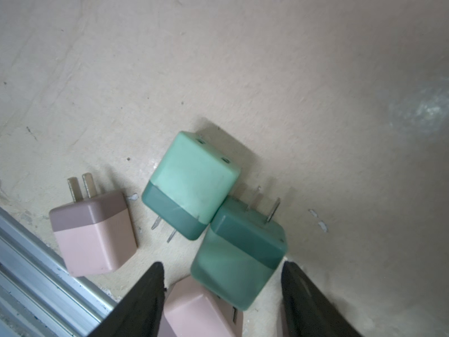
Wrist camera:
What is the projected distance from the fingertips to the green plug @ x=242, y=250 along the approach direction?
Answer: 0.9 cm
